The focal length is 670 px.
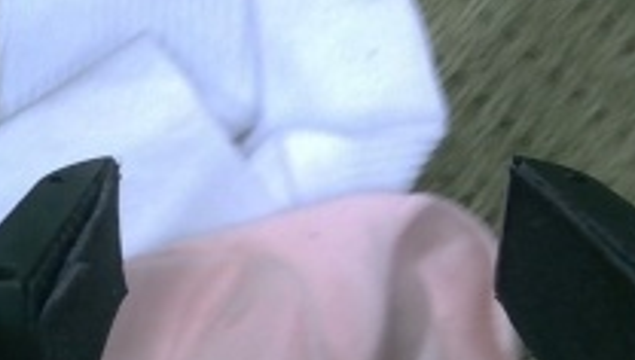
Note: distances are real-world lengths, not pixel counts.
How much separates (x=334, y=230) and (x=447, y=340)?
4.3 cm

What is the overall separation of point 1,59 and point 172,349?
0.091m

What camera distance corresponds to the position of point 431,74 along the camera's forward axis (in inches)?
7.88

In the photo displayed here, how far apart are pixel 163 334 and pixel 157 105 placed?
5.3 cm

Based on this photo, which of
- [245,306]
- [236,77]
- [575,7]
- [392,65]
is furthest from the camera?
[575,7]

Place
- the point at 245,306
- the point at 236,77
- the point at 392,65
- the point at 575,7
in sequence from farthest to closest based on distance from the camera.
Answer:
the point at 575,7
the point at 392,65
the point at 236,77
the point at 245,306

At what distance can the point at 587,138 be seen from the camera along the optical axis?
0.215 m

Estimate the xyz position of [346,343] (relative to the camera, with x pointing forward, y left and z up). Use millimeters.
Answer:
(152, -6, -37)

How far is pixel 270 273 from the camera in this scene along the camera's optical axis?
0.489 ft

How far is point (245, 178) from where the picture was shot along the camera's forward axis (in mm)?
157

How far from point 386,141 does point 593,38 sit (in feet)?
0.292

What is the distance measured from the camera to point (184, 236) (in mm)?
152

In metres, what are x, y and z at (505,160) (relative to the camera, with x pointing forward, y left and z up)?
(0.208, -0.056, 0.006)

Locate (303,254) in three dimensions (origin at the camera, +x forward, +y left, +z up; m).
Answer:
(0.155, 0.004, -0.017)

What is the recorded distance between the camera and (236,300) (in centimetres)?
14.5

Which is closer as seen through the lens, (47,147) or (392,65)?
(47,147)

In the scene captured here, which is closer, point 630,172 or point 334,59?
point 334,59

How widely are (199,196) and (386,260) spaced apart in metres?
0.048

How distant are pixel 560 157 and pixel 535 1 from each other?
5.1 centimetres

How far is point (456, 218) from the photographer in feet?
0.586

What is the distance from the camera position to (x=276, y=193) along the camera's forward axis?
16.1 centimetres

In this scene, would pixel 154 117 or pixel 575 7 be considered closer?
pixel 154 117

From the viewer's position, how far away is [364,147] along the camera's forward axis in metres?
0.177
